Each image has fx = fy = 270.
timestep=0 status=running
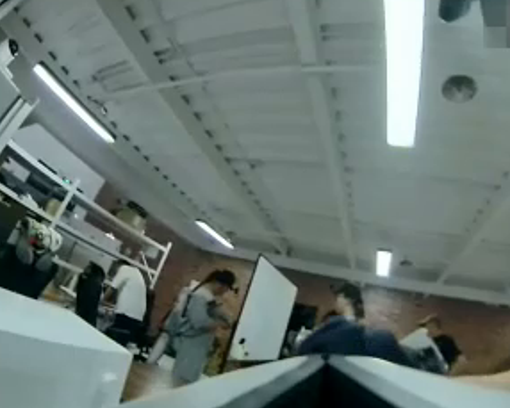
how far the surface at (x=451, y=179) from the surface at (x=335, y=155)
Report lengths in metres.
1.12 m.
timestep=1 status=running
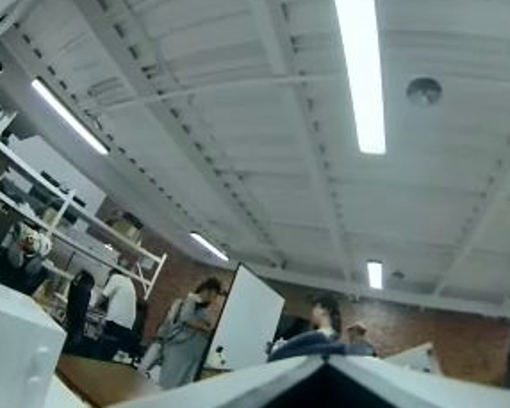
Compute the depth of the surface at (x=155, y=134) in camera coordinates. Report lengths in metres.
3.11 m.
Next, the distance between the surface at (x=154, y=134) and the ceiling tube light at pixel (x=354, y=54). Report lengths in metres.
2.57 m.
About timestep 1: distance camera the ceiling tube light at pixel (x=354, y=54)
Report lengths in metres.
1.14 m.
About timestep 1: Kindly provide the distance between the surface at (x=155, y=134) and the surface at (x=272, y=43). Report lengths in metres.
2.05 m.
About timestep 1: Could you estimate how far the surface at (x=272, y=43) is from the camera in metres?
1.48 m.
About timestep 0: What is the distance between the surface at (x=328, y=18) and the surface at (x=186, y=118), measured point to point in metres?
1.65 m.
